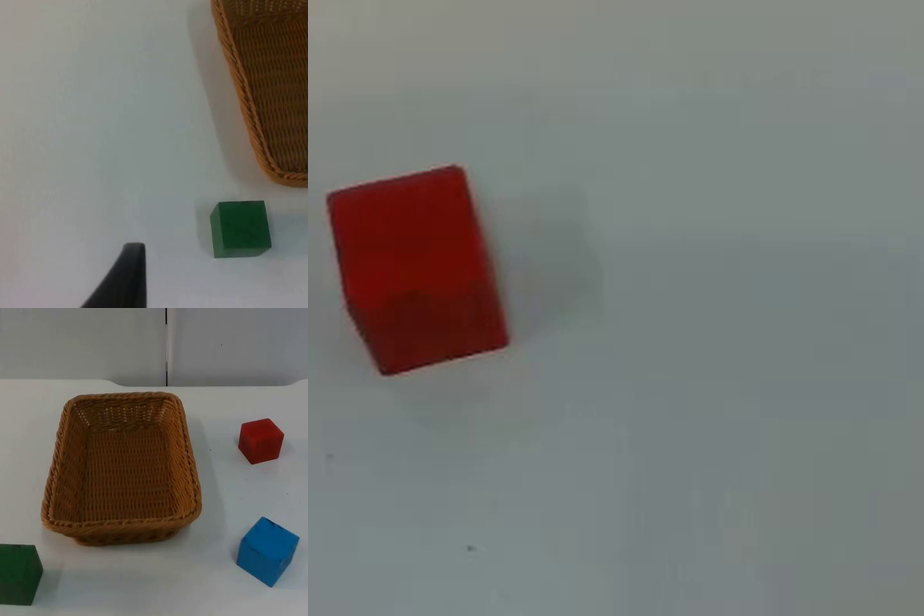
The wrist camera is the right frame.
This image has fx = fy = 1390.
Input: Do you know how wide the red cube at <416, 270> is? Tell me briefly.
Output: The red cube at <416, 270>: about 5.0 cm.
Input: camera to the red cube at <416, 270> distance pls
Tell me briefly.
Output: Approximately 46.2 cm.
